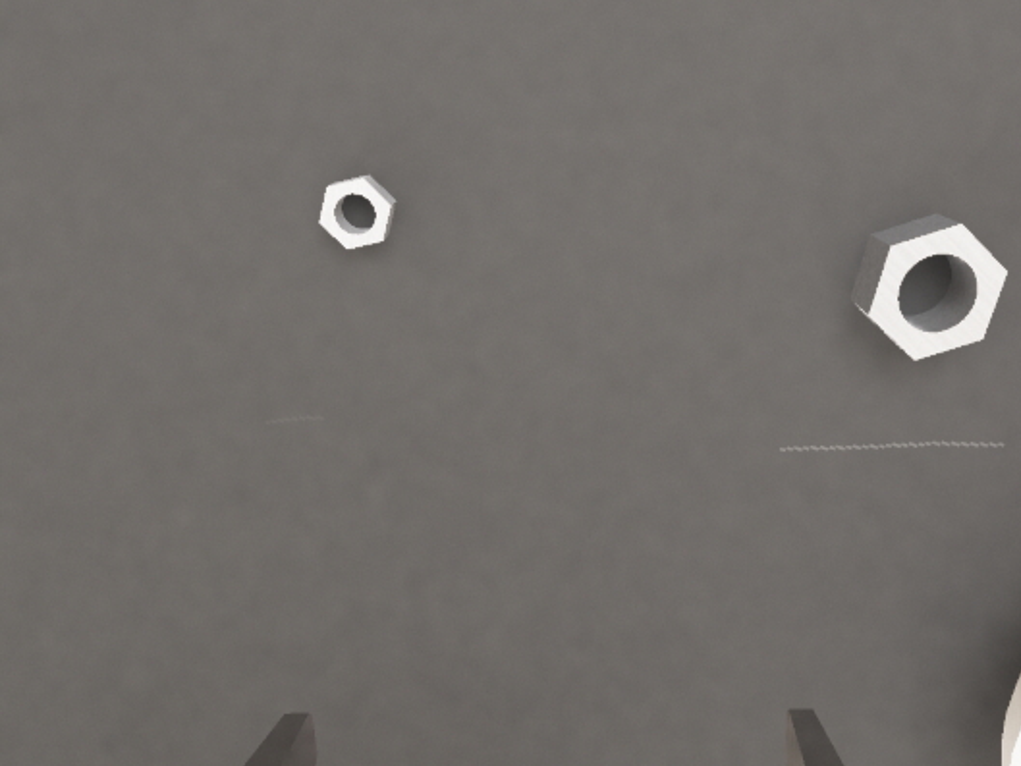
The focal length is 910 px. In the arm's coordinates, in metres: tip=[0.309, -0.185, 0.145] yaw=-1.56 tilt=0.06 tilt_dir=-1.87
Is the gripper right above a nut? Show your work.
Nut: pixel (344, 226)
Going straight down, the gripper lands at: (555, 441)
Gap right in the image: about -0.041 m
Gap up in the image: about 0.050 m
Image right, in the arm's axes = (cos(yaw), sin(yaw)) = (cos(-1.56), sin(-1.56)) = (0.011, -1.000)
Image up, in the arm's axes = (-sin(yaw), cos(yaw)) = (1.000, 0.011)
Move = gap right * image right + gap up * image up = -0.041 * (0.011, -1.000) + 0.050 * (1.000, 0.011) = (0.050, 0.042) m
Target = tip + move = (0.309, -0.185) + (0.050, 0.042) = (0.359, -0.143) m
Length of the move = sqrt(0.050^2 + 0.042^2) = 0.065 m
Lined up (within 0.02 m)? 0.065 >= 0.02, so no
